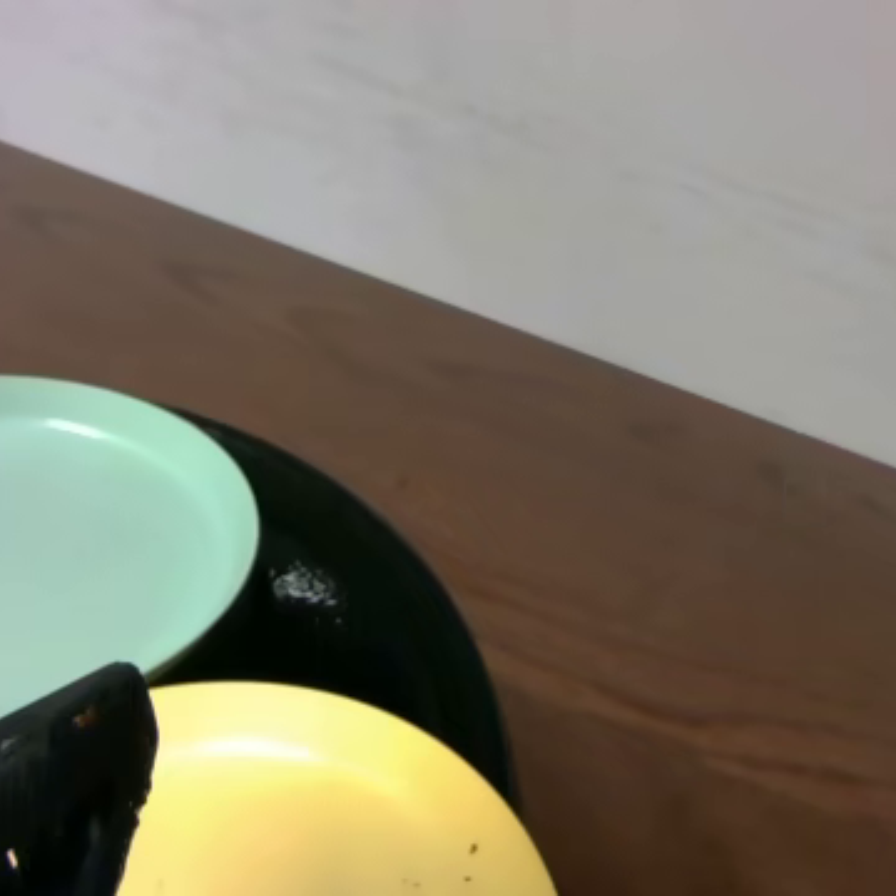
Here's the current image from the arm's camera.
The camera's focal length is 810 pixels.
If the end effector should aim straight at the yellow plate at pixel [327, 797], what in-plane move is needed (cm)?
Left: 6.5 centimeters; down: 12.8 centimeters
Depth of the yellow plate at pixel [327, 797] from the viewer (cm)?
24.5 centimeters
